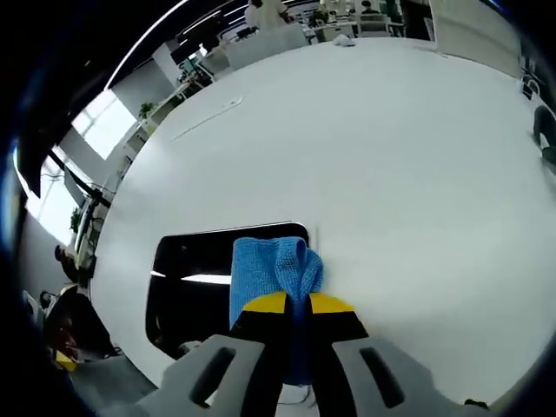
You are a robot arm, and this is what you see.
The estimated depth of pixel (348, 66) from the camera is 31.6 centimetres.
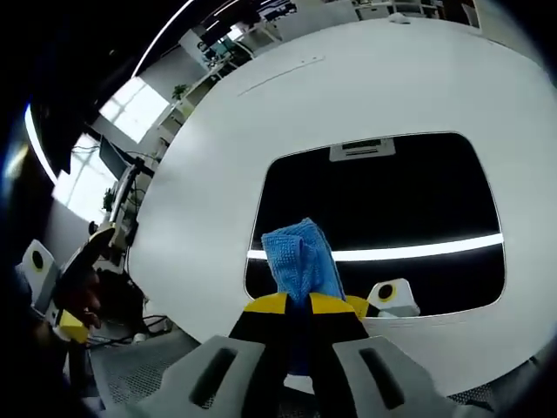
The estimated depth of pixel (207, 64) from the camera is 321.2 centimetres.
